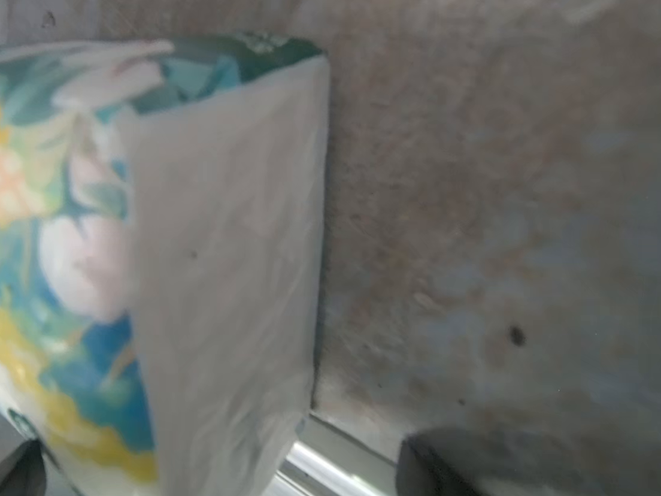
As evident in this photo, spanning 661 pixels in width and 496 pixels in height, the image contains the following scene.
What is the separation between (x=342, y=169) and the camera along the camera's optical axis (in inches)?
3.43

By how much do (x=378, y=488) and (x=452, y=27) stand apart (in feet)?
0.339

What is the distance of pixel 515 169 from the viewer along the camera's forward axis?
0.075 m

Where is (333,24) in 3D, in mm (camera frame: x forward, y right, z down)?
(77, 0, -39)

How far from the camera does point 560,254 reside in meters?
0.077

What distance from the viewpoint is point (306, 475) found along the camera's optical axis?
0.128 m

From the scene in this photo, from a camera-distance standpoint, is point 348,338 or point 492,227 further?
point 348,338

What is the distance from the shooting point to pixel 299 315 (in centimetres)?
9.2

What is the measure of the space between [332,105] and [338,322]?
4.8cm

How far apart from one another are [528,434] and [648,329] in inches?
1.12

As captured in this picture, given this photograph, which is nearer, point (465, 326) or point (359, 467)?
point (465, 326)

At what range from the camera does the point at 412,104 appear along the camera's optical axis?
77mm

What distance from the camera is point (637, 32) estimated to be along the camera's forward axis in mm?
64

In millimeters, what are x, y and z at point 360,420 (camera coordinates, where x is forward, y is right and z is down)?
(110, 6, 41)

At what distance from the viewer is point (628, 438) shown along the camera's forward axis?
8.4 cm

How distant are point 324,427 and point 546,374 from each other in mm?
57

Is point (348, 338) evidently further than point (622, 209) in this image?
Yes

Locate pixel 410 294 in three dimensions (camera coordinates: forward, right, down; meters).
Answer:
(0.091, 0.015, 0.009)

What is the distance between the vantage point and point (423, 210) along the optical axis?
0.083 meters

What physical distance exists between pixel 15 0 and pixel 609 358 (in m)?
0.182
